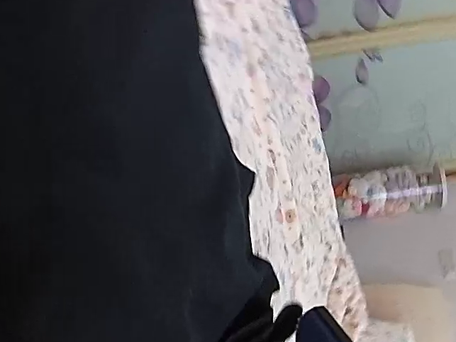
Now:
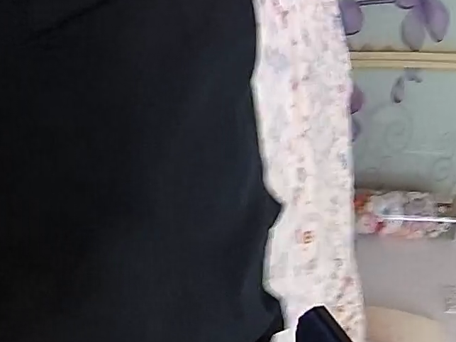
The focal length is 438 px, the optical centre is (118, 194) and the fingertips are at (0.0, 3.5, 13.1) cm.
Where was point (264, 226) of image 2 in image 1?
[238, 188]
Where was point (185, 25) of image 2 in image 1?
[123, 0]
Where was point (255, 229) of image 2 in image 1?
[226, 191]
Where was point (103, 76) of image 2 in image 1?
[58, 37]
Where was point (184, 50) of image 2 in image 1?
[126, 20]
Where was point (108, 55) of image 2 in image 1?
[60, 21]
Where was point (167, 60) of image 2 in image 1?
[111, 27]
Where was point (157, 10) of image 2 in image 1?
out of view
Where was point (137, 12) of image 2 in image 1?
out of view
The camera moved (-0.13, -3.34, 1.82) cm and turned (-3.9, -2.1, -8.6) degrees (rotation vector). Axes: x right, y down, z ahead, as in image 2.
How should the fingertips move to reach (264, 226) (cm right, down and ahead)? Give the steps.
Match in image 1: (238, 188)
Lens distortion: small
Without the rotation = (238, 188) rotated by (3.9, 2.1, 8.6) degrees = (257, 177)
Shift in y = 177 − 226 = -49 px
Pixels from centre = 177 − 194 = -17 px
Depth = (focal length × move down − pixels from centre × move ahead) / shift = (438 × (-3.34) − (-17) × 1.82) / (-49) = (-1462.92 − (-30.94)) / (-49) = -1431.98 / (-49) = 29.2 cm
Right of the camera ≈ 10.2 cm
Down from the camera ≈ 2.3 cm
From the fingertips = (right, down, depth) − fingertips = (10.2, 2.3, 29.2) − (0.0, 3.5, 13.1) = (10.2, -1.2, 16.1) cm
Between the fingers? no
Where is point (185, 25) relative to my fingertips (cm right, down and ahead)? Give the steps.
Match in image 1: (123, 0)
Lens distortion: too large to triangulate
Estimated depth ≈ 14.7 cm
Right of the camera ≈ 2.4 cm
Down from the camera ≈ -6.0 cm
From the fingertips = (right, down, depth) − fingertips = (2.4, -6.0, 14.7) − (0.0, 3.5, 13.1) = (2.4, -9.5, 1.6) cm
Between the fingers? no
